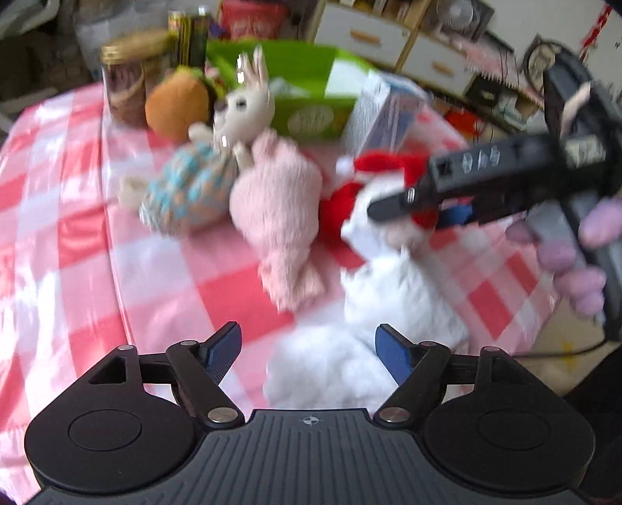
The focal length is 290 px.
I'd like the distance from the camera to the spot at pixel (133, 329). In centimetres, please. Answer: 17 centimetres
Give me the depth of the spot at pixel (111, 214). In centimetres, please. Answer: 21 centimetres
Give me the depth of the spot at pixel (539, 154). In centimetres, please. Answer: 10 centimetres
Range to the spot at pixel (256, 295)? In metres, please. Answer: 0.21 metres
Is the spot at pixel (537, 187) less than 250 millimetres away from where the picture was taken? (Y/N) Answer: Y
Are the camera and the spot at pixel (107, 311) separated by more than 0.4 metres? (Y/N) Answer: N
